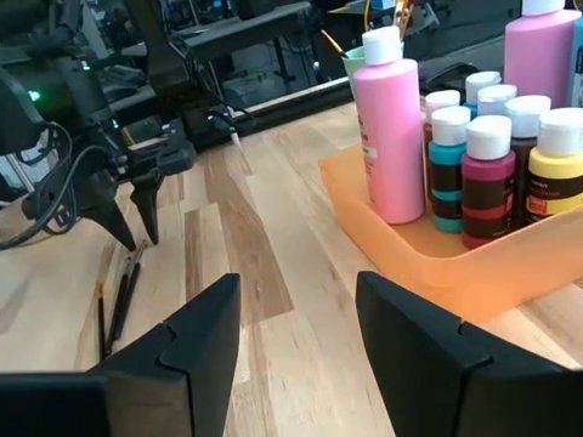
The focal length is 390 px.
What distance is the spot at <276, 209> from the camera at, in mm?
Estimated at 444 millimetres.
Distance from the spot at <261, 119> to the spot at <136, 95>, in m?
Approximately 0.443 metres.
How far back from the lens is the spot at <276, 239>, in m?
0.393 metres.
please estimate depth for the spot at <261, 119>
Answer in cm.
The depth is 71.0 centimetres.
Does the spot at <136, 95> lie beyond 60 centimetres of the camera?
Yes
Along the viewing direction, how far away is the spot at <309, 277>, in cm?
Close to 33.4 centimetres.
